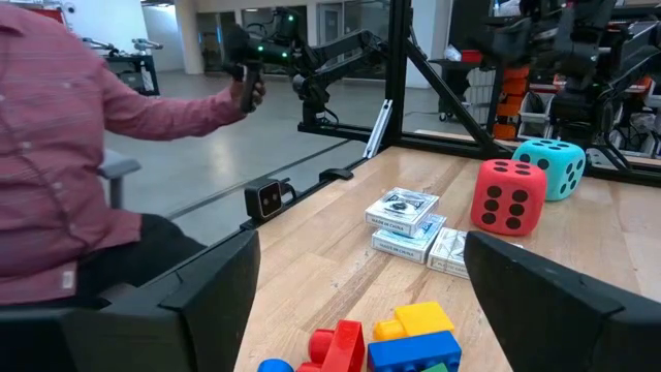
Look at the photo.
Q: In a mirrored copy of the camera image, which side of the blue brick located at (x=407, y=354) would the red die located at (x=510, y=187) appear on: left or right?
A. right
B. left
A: B. left
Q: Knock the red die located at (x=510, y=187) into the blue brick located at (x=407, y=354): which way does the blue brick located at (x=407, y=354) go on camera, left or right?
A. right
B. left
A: B. left
